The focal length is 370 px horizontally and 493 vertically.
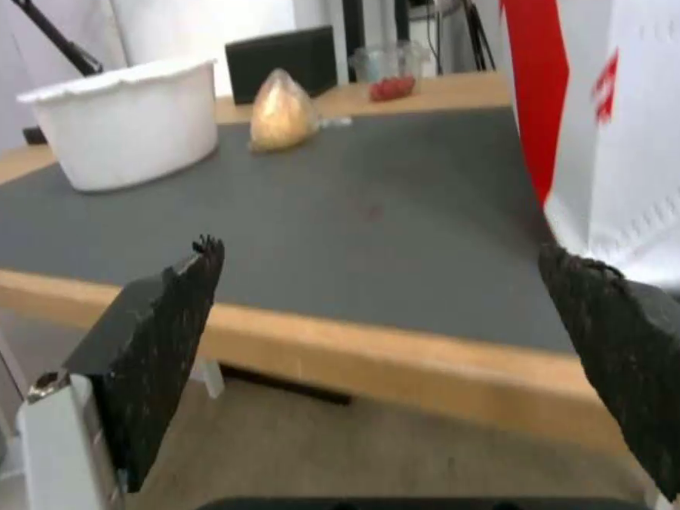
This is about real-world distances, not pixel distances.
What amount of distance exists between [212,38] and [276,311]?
87.2cm

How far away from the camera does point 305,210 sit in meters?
0.35

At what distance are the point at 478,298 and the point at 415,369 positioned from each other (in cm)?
5.2

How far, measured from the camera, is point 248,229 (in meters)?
0.34

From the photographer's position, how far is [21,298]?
33.5 cm

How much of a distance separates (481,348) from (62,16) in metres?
1.29

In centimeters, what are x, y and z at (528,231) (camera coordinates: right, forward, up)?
(13.2, 26.0, 1.2)

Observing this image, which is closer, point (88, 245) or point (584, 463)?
point (88, 245)

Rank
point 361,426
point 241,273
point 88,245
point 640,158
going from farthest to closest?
1. point 361,426
2. point 88,245
3. point 241,273
4. point 640,158

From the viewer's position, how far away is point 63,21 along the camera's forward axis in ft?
3.40

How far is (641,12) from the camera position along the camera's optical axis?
0.523ft

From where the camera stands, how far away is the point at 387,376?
0.679ft

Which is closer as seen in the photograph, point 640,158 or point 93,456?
point 93,456

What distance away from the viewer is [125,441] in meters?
0.08

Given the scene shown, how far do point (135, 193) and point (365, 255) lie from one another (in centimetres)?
32.9

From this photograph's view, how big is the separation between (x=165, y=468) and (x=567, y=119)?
1.28 m

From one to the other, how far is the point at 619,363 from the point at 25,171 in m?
0.81

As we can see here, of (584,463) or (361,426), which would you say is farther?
(361,426)

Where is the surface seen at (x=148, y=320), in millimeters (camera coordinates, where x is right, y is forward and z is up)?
(-44, 87, -11)

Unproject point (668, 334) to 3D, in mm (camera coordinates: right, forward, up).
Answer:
(67, 74, -12)

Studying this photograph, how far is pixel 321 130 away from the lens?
0.55 meters

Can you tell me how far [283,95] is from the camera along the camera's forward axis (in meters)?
0.48

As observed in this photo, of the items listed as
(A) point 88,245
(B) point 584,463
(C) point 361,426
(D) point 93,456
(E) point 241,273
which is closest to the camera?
(D) point 93,456
